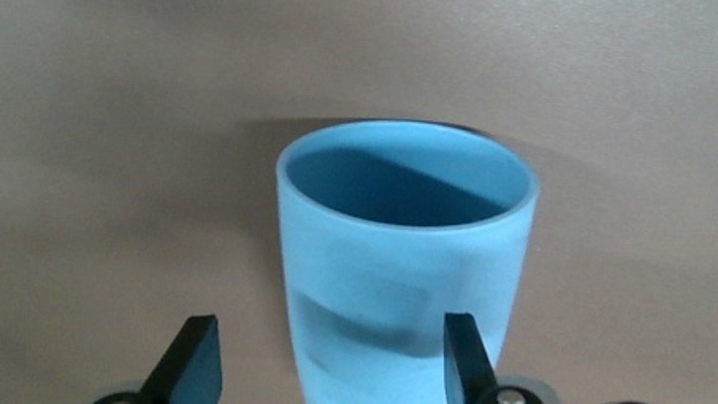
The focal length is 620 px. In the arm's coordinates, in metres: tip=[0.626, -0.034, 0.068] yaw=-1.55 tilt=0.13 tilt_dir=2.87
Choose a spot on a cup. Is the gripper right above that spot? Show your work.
Cup: pixel (400, 289)
Going straight down, the gripper lands at: (331, 341)
Offset right in the picture ≈ 0.018 m
Offset up in the picture ≈ 0.024 m
Picture right, in the arm's axes = (cos(yaw), sin(yaw)) = (cos(-1.55), sin(-1.55)) = (0.021, -1.000)
Picture up, in the arm's axes = (-sin(yaw), cos(yaw)) = (1.000, 0.021)
Move = offset right × picture right + offset up × picture up = 0.018 × (0.021, -1.000) + 0.024 × (1.000, 0.021) = (0.024, -0.017) m
New position = tip + move = (0.626, -0.034) + (0.024, -0.017) = (0.650, -0.051) m
Length of the move = √(0.024² + (-0.017)²) = 0.029 m
Lined up (within 0.02 m)? 0.029 ≥ 0.02, so no
